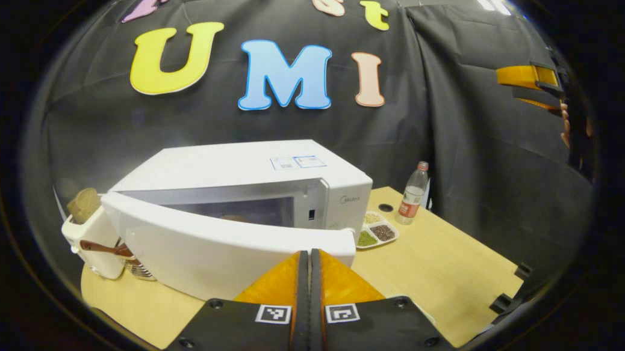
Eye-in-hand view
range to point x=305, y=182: 0.289 m
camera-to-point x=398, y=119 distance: 0.881 m
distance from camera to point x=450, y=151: 0.810 m
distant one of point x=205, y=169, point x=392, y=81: Point x=392, y=81
